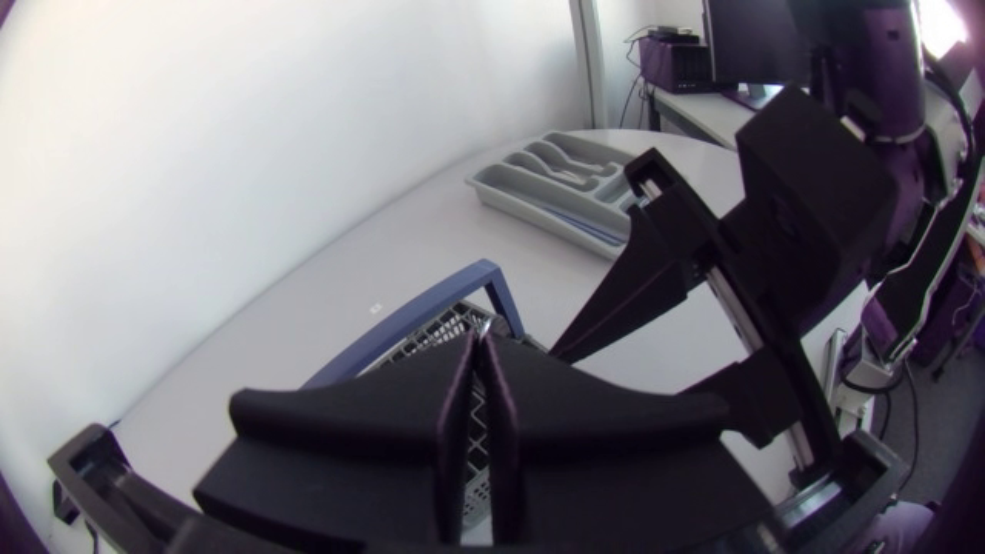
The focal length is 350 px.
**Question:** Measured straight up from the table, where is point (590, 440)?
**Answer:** 32.1cm.

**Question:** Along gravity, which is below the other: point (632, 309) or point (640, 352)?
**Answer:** Point (640, 352).

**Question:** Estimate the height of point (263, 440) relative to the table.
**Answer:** 32.8cm.

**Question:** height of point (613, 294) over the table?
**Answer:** 26.4cm.

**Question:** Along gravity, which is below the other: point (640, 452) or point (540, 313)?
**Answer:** Point (540, 313).

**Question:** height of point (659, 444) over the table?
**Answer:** 31.7cm.

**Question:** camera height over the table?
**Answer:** 36.6cm.

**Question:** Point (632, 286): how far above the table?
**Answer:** 26.9cm.

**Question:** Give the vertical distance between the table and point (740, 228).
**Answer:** 29.2cm.

